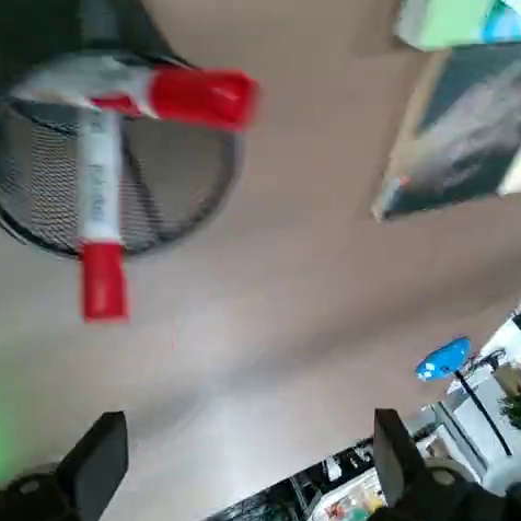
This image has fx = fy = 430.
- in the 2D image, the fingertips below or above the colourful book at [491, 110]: below
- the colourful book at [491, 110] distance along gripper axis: 22.3 cm
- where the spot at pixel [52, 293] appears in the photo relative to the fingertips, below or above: above
